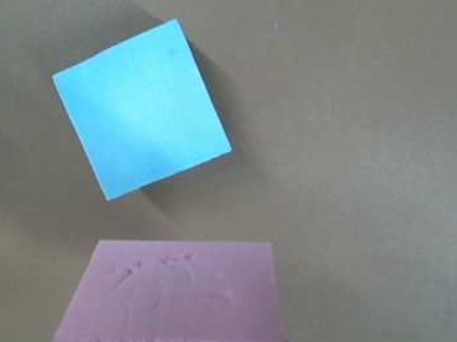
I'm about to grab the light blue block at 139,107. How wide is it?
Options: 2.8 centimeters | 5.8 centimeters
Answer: 5.8 centimeters
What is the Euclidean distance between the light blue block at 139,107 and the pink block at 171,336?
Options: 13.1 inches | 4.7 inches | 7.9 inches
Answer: 4.7 inches
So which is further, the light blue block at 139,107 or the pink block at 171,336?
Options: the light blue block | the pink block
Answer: the light blue block
